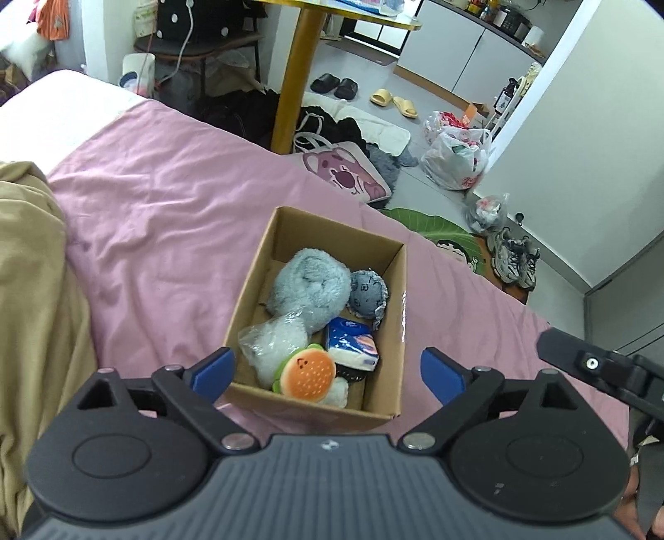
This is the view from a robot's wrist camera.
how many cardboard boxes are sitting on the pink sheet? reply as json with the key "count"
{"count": 1}
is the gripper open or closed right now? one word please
open
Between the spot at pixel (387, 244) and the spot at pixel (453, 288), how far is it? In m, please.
0.150 m
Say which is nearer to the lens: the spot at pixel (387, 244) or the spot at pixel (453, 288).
the spot at pixel (387, 244)
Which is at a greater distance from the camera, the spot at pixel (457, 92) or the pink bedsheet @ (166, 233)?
the spot at pixel (457, 92)
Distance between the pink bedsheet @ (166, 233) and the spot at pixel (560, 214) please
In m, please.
1.405 m
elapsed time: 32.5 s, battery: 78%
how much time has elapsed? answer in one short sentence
32.5 s have elapsed.
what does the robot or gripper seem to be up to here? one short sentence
it seems to be picking up or moving an open box of small items on a bed.
